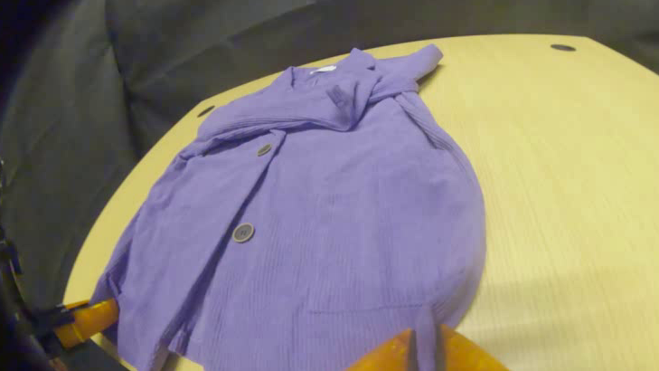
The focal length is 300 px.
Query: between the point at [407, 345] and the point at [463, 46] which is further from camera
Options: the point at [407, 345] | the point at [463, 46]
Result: the point at [463, 46]
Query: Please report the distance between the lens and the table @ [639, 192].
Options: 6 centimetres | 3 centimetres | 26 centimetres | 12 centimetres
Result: 12 centimetres
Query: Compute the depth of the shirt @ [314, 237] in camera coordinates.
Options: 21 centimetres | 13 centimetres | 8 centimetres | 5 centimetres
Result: 21 centimetres
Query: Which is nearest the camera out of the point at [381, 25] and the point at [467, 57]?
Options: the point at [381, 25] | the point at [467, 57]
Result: the point at [467, 57]
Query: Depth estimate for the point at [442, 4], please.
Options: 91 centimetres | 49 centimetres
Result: 49 centimetres
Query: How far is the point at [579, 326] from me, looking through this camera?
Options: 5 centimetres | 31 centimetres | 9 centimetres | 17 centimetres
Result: 9 centimetres
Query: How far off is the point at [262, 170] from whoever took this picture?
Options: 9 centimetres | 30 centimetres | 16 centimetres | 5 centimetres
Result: 30 centimetres
